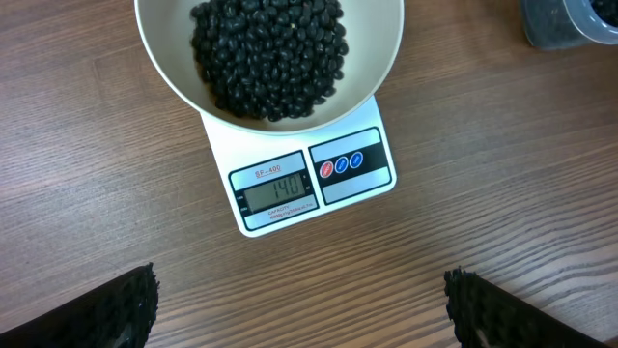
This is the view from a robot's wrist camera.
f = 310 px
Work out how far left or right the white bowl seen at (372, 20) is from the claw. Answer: 1.9 inches right.
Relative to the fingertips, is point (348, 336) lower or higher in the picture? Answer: Lower.
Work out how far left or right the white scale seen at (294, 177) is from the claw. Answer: 0.5 inches left.
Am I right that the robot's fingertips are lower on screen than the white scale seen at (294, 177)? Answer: Yes.
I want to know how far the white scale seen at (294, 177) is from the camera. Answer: 11.0 inches.
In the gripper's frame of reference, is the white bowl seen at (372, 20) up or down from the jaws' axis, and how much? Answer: 2.9 inches up.
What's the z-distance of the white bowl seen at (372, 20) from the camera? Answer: 9.3 inches.
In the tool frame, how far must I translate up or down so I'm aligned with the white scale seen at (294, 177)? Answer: 2.1 inches down.
